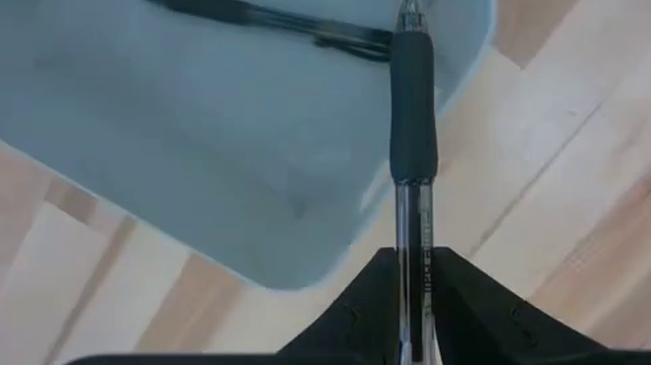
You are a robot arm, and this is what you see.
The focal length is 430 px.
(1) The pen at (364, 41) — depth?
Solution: 0.208 metres
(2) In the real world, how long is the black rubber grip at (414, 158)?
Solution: 0.035 metres
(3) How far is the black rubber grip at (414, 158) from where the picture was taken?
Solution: 0.099 metres
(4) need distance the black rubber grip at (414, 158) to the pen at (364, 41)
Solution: 0.128 metres
